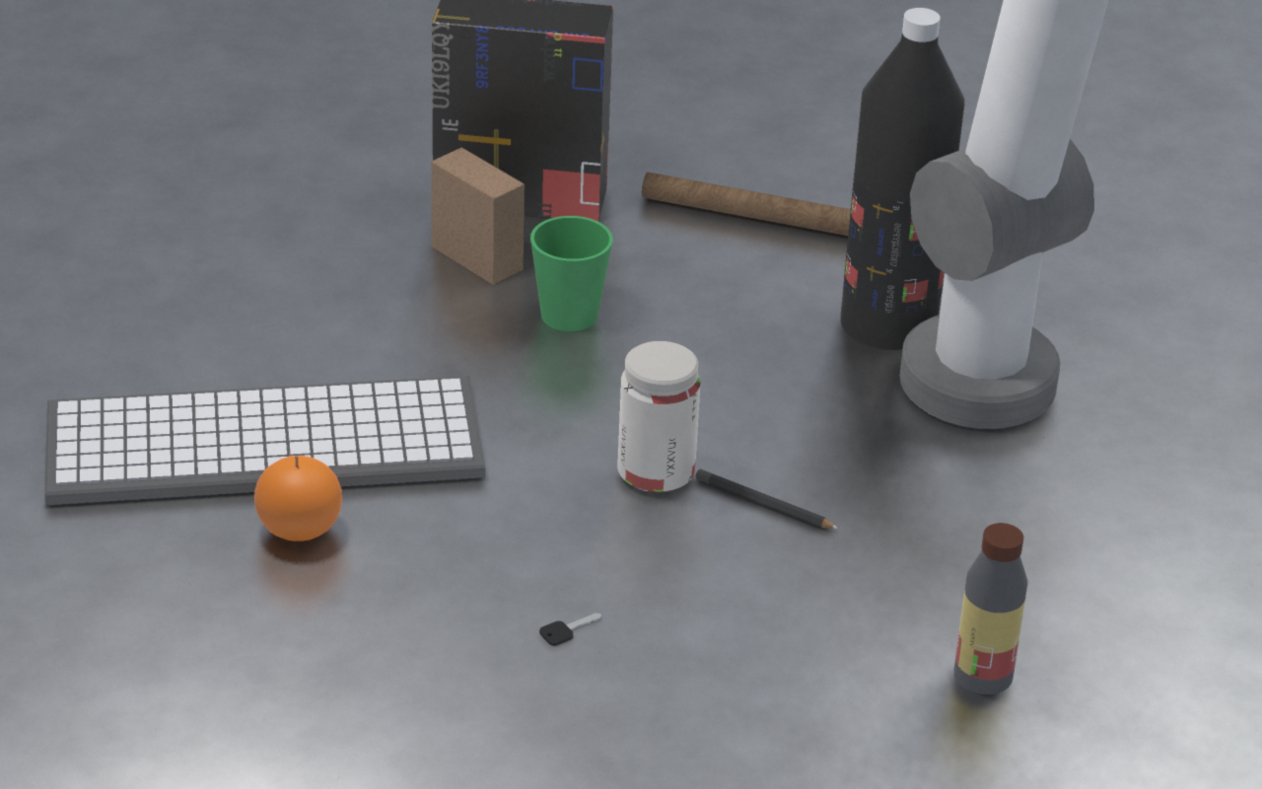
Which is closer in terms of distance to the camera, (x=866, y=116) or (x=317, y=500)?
(x=317, y=500)

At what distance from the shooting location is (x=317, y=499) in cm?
223.2

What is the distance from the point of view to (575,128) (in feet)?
8.547

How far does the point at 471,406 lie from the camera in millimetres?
2398

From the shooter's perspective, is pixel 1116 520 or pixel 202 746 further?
pixel 1116 520

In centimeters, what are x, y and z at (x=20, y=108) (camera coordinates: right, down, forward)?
(-60.4, -28.2, 279.3)

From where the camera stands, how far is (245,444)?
7.686 feet

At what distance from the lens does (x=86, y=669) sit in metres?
2.136

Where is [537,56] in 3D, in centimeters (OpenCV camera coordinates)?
(-8.5, -30.7, 256.5)

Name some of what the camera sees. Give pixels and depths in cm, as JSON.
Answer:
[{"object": "box", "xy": [477, 215], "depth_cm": 254.5}]

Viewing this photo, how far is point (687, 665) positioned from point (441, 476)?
0.973ft

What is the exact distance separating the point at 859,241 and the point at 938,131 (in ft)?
0.444

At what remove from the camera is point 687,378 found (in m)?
2.273

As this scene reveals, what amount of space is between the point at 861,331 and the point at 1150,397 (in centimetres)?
25.9

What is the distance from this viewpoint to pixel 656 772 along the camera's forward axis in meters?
2.068

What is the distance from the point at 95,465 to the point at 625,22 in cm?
91.5

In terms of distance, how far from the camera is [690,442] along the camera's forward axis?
2.313 metres

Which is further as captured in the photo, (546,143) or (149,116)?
(149,116)
